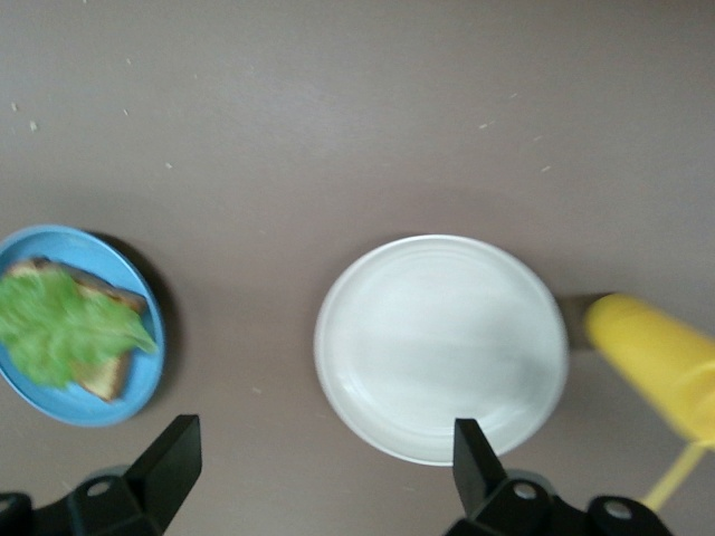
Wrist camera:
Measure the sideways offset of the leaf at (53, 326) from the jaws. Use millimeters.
269 millimeters to the left
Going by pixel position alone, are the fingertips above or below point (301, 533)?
above
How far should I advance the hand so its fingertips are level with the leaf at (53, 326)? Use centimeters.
23.0 centimeters
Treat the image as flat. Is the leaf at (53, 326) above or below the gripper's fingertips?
above
